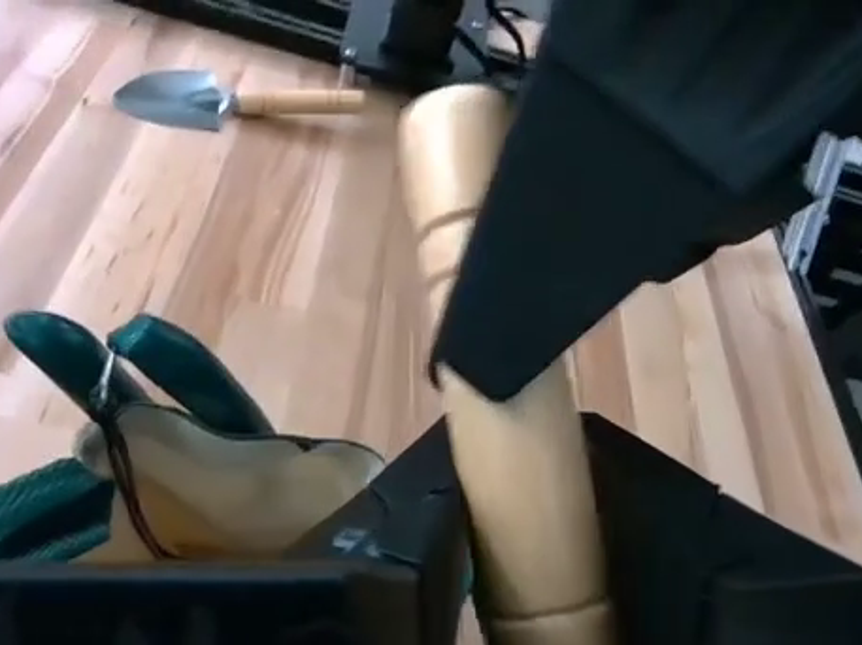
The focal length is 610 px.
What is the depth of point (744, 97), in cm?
6.5
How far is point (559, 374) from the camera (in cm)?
8.7
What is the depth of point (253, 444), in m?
0.159
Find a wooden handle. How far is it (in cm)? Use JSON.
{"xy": [291, 102], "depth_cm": 43.4}
